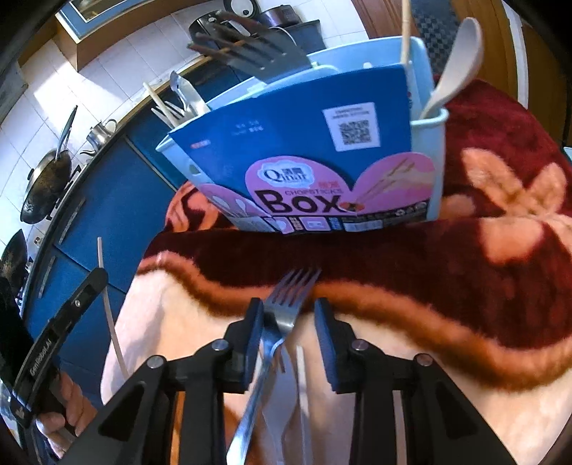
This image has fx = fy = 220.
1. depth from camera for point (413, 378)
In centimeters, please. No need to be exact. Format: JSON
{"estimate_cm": 6}
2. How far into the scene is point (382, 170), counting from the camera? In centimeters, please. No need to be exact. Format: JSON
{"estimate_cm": 9}
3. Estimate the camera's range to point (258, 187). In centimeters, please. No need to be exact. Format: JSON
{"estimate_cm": 13}
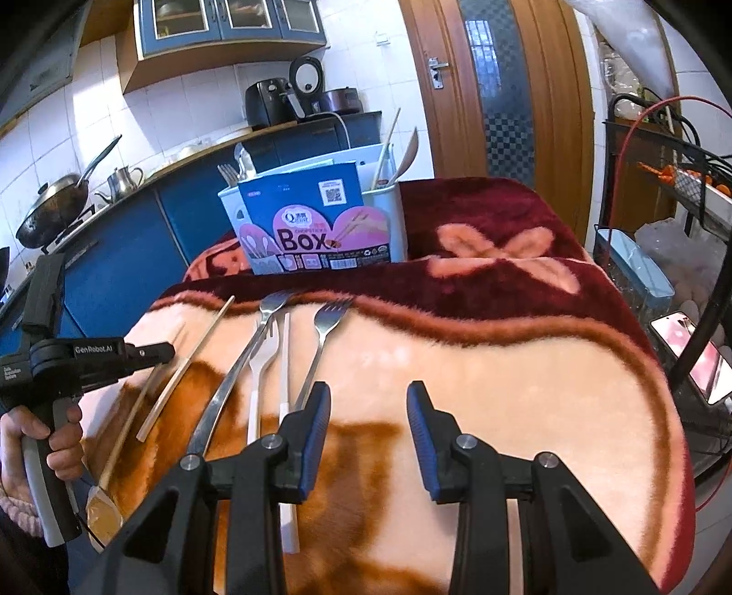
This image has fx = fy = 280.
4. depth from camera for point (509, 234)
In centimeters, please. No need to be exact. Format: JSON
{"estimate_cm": 28}
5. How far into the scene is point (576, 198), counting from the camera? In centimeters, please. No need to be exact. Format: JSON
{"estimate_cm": 101}
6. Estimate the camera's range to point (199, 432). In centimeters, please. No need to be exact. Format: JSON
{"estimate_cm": 15}
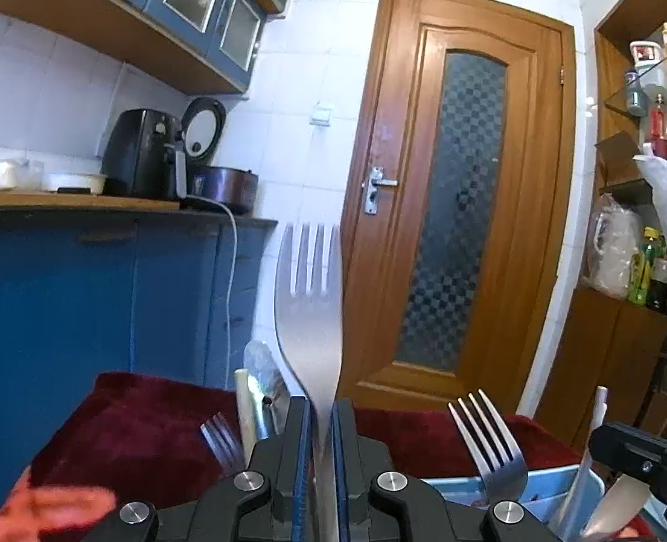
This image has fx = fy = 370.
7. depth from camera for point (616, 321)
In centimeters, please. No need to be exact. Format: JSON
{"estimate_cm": 82}
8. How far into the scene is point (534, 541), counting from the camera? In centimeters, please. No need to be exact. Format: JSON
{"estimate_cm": 5}
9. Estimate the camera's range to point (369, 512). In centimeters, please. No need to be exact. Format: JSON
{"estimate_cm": 7}
